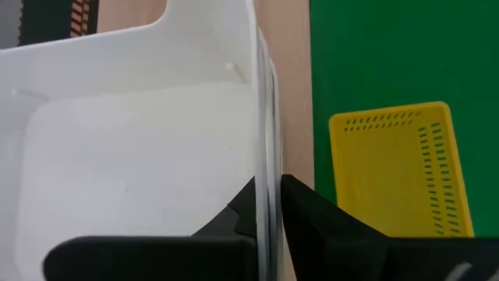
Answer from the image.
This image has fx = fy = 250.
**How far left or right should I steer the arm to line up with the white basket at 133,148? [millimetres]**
Left 81 millimetres.

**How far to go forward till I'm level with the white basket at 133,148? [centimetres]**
Roughly 4.4 centimetres.

